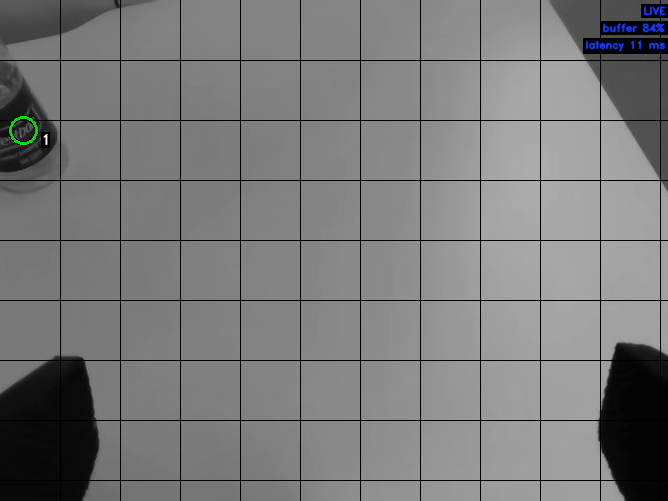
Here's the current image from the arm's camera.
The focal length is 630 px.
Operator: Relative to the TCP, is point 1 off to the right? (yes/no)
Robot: No
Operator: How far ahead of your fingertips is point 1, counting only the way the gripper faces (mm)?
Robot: About 281 mm
